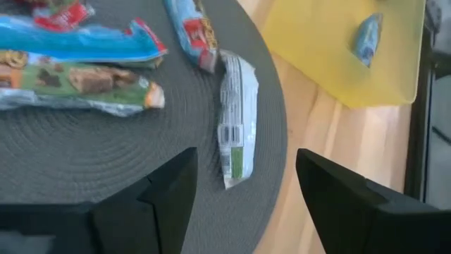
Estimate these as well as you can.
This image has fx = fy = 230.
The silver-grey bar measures 3.3 centimeters across.
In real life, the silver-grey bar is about 12.1 centimeters long.
